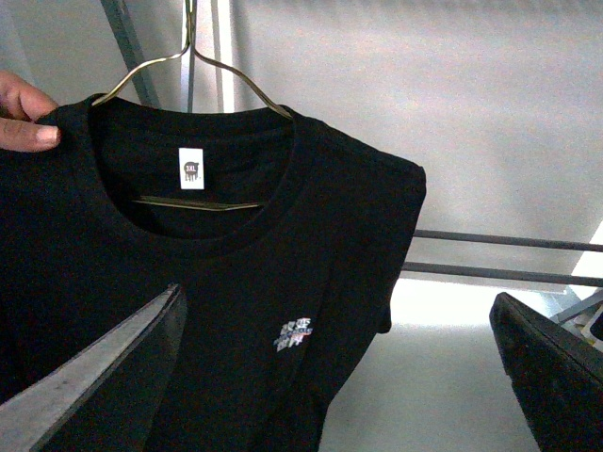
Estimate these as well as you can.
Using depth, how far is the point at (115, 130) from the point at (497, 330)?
roughly 27.4 centimetres
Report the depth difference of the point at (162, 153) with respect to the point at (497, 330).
roughly 17.4 centimetres
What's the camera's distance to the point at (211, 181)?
roughly 28.8 centimetres
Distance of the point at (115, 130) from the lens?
roughly 27.2 centimetres
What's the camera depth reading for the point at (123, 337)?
roughly 7.6 centimetres
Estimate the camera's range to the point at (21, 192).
roughly 25.3 centimetres
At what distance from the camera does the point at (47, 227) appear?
roughly 26.1 centimetres
